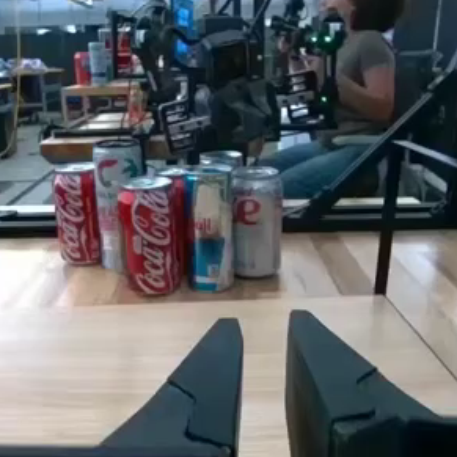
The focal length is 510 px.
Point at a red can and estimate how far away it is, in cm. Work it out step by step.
Pixel: (76, 209)
Edges: (72, 164), (80, 264)
Size in pixels = sqrt((80 - 72)**2 + (264 - 164)**2) = 100 px
Physical size ~ 12.8 cm
Depth = focal length * physical size / size in pixels = 510 * 12.8 / 100 = 65.3 cm
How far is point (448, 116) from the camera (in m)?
0.72
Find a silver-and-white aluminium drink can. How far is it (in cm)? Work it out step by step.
Pixel: (258, 189)
Edges: (257, 167), (257, 277)
Size in pixels = 277 - 167 = 110 px
Physical size ~ 12.8 cm
Depth = focal length * physical size / size in pixels = 510 * 12.8 / 110 = 59.3 cm
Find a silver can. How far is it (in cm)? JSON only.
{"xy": [212, 157], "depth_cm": 60.6}
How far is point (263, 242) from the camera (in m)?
0.59
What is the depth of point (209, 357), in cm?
8.3
